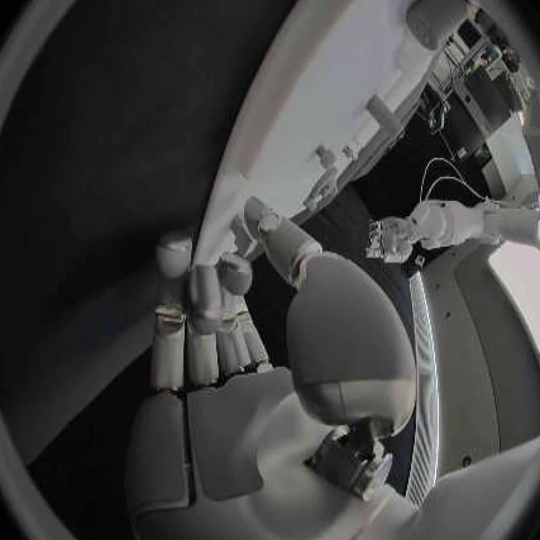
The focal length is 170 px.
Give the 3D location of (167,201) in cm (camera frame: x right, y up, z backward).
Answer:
(-5.5, 3.0, -8.0)

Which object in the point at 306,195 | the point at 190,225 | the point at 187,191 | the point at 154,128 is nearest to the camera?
the point at 154,128

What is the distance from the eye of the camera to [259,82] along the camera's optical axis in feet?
0.189

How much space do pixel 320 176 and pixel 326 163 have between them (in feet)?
0.419

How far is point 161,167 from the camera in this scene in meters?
0.062

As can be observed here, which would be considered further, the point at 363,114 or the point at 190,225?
the point at 363,114

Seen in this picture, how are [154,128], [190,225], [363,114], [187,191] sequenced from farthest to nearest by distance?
[363,114]
[190,225]
[187,191]
[154,128]

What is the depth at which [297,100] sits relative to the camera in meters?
0.062

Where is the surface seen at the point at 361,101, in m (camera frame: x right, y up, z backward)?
(0.076, 0.114, -0.105)

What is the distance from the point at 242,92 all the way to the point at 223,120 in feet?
0.046

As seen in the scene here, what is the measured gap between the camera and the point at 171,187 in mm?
76

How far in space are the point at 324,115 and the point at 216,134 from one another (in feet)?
0.222

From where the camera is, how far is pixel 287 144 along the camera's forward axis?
9.0 centimetres

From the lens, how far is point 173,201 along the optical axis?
0.276 feet

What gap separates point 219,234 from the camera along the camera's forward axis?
142mm

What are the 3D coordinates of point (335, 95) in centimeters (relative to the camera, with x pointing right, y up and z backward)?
(3.8, 8.3, -7.7)

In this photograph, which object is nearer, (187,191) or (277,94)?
(277,94)

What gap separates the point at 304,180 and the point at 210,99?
0.484 ft

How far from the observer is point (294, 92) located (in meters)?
0.057

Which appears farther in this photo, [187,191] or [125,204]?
[187,191]

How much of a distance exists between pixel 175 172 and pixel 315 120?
0.273 feet

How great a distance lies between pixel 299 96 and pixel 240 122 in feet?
0.096

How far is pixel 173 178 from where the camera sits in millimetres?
73
